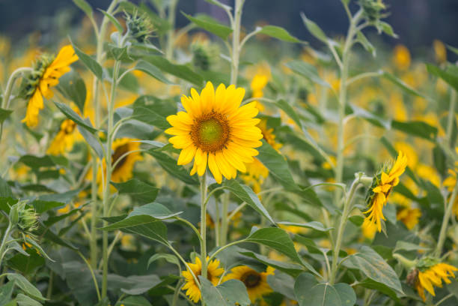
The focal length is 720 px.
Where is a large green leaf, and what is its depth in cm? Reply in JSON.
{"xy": [374, 268], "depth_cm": 100.0}
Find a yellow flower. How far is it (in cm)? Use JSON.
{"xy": [215, 131], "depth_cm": 94.3}
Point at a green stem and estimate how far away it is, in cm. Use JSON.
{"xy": [108, 175], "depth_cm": 107.4}
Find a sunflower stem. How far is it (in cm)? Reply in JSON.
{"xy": [343, 228], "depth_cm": 103.2}
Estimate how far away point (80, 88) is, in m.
1.125
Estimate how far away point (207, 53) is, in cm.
134.4
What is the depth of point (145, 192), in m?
1.060
